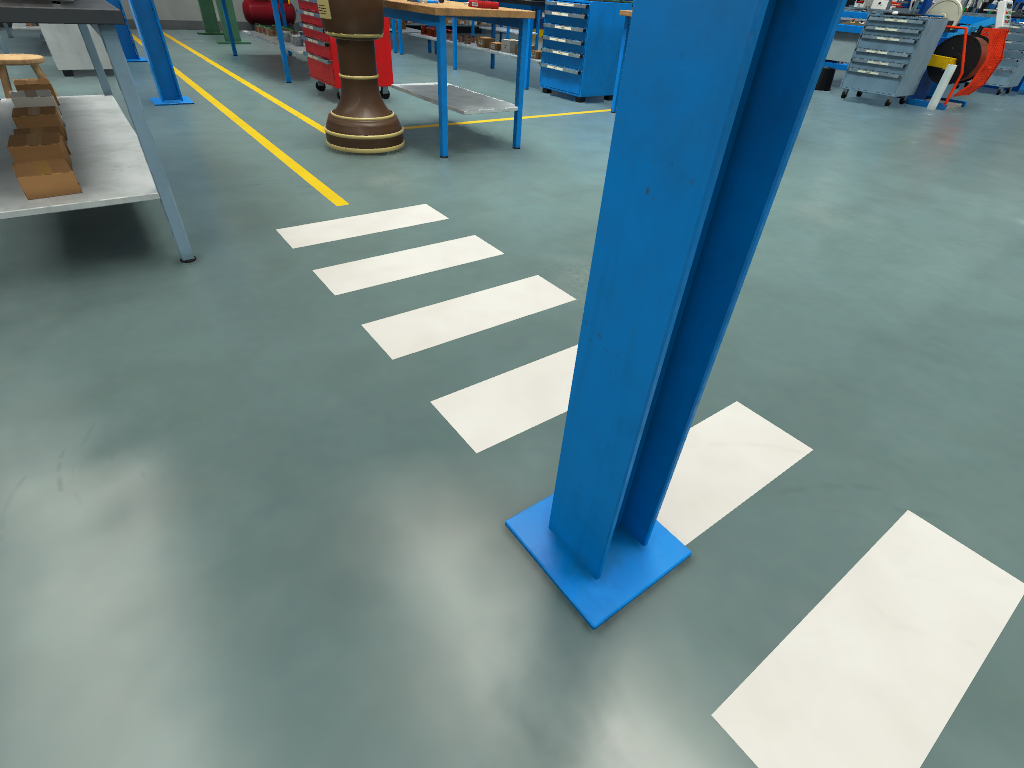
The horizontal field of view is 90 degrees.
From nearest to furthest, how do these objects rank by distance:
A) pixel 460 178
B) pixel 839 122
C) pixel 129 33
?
pixel 460 178 < pixel 839 122 < pixel 129 33

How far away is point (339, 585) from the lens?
1.041 m

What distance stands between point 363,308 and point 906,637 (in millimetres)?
1787

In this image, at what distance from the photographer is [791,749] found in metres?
0.857

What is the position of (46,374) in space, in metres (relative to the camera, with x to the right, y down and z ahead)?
(-1.369, -0.028, 1.508)

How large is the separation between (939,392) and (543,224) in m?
1.812

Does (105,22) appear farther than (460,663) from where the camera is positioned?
Yes

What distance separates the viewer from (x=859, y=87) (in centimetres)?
682.5

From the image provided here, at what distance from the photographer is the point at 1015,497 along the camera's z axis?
133.9cm

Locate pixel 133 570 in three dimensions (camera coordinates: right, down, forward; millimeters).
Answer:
(-769, 379, 1041)

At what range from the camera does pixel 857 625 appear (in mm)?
1036

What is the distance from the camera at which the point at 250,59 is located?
6.793 metres

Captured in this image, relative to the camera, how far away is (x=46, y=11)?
1.516 metres

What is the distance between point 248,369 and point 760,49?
1.515 m

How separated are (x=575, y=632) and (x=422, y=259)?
1.720 metres

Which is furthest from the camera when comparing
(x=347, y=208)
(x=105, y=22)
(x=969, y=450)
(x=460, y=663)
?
(x=347, y=208)

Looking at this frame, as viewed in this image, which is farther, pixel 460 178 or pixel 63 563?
pixel 460 178

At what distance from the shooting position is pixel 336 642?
37.50 inches

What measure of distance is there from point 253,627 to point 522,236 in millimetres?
2046

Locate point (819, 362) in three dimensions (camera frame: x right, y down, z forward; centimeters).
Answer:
(107.6, -7.5, 179.4)

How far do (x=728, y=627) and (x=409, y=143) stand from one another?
3.818 metres

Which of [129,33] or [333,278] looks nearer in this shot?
[333,278]

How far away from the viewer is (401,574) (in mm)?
1068
